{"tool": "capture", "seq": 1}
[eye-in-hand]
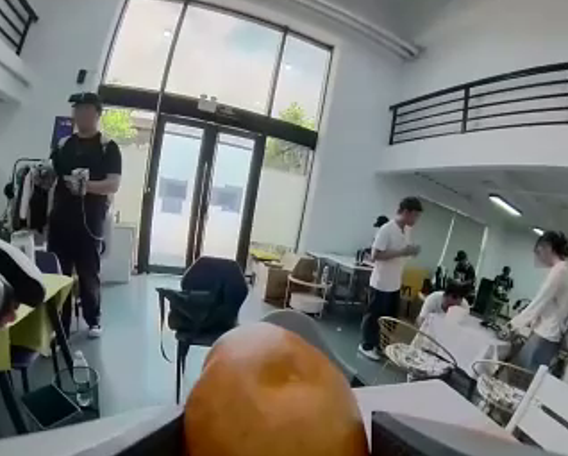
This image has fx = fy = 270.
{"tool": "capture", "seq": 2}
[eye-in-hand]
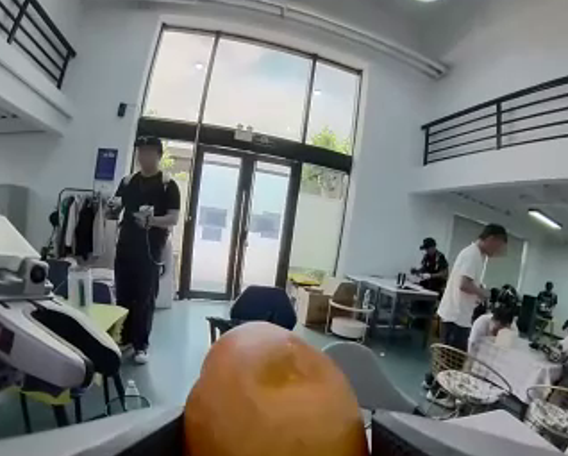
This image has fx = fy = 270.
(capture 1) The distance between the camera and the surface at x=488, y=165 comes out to 294cm.
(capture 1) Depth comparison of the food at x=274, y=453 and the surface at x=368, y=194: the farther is the surface at x=368, y=194.
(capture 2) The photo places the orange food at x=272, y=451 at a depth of 6cm.
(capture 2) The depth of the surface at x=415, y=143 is 474cm.
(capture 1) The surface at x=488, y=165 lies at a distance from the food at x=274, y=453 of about 394cm.
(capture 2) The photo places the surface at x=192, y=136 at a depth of 406cm.
